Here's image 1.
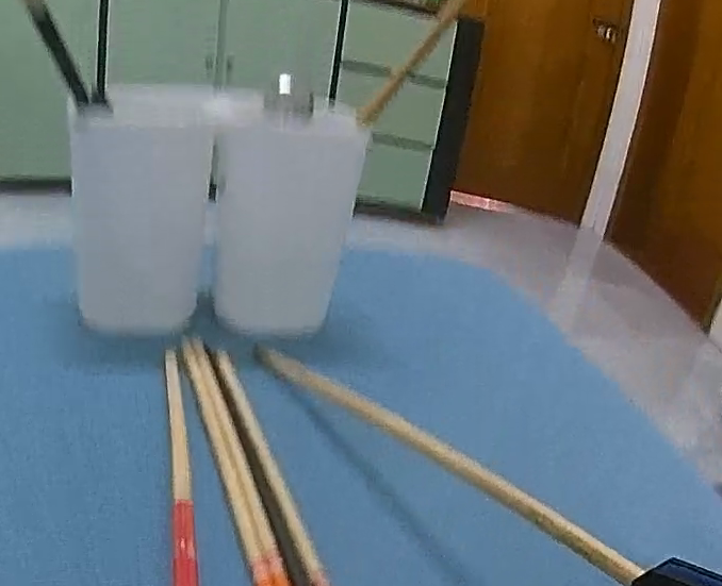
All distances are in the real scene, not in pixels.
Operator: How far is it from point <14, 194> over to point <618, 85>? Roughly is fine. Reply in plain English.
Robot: Straight line: 2.6m.
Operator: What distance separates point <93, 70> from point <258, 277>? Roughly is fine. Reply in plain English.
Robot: Around 1.8m.
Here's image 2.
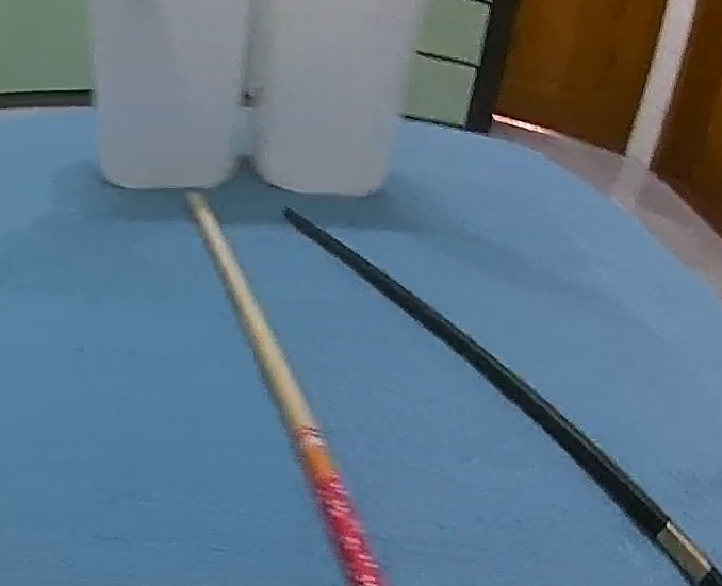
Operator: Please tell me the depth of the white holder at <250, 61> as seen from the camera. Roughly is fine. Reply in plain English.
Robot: Maybe 0.3m.
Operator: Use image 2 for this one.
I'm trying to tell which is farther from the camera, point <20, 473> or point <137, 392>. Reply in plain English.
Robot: That's point <137, 392>.
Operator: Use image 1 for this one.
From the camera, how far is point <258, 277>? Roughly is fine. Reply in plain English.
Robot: The camera is 0.3m from point <258, 277>.
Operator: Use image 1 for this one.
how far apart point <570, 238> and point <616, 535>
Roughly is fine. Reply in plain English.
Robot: It comes to 2.6m.
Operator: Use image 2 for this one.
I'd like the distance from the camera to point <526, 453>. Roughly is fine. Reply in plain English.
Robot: I'd estimate 0.2m.
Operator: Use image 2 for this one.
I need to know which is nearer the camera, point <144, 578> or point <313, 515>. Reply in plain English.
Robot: It looks like point <144, 578> is nearer.
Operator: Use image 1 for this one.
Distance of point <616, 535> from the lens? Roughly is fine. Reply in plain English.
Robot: Roughly 0.3m.
